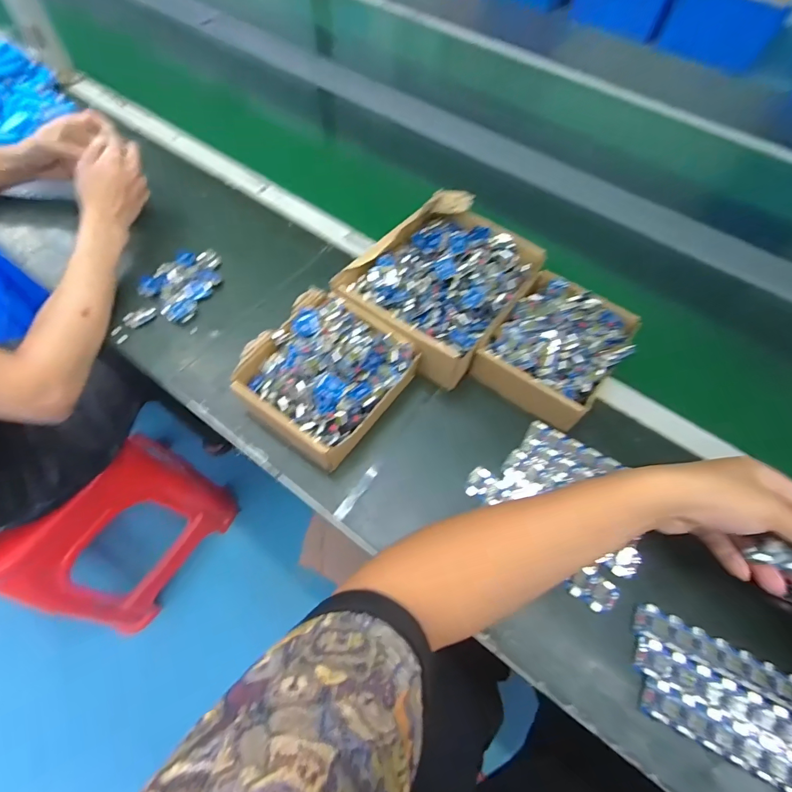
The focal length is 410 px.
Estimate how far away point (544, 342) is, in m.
0.459
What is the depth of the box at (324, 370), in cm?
45.9
